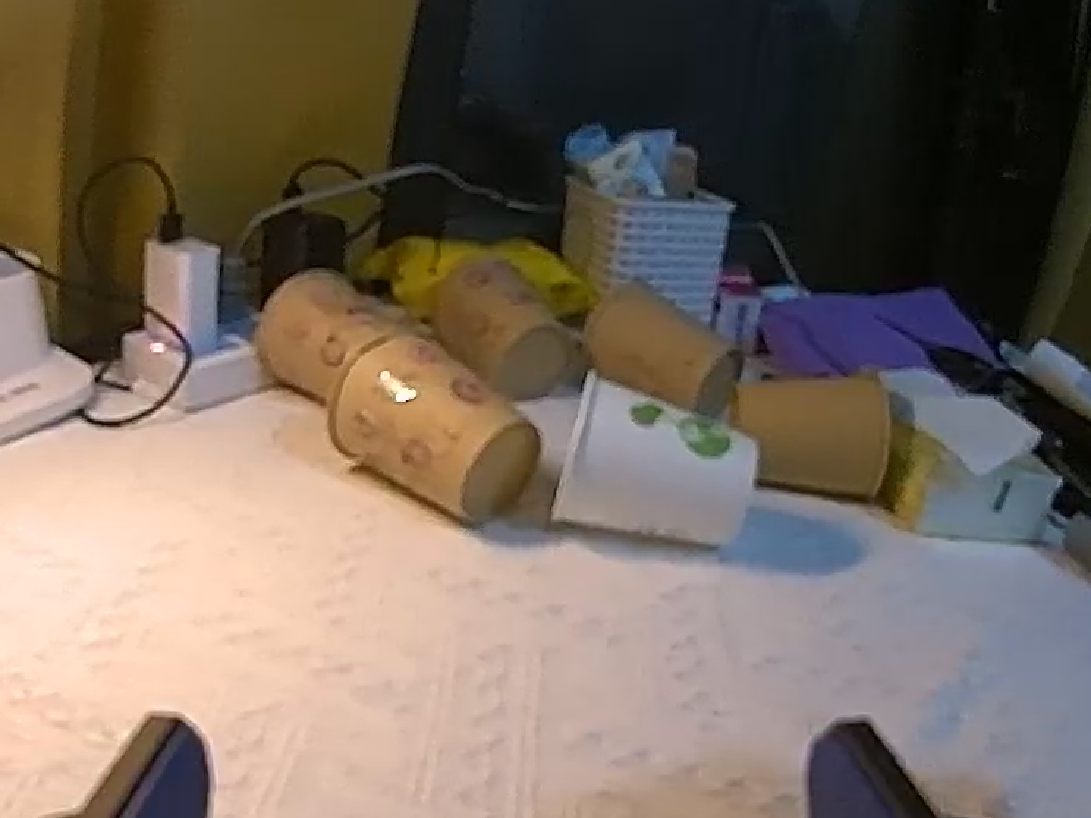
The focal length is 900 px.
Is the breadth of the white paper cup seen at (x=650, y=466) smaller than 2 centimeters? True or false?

false

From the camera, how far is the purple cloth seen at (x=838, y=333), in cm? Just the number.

65.0

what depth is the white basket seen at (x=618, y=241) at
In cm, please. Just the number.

60.9

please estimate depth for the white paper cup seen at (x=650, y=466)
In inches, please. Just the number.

15.3

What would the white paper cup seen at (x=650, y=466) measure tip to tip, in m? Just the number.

0.086

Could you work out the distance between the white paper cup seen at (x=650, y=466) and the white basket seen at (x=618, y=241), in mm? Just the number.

277

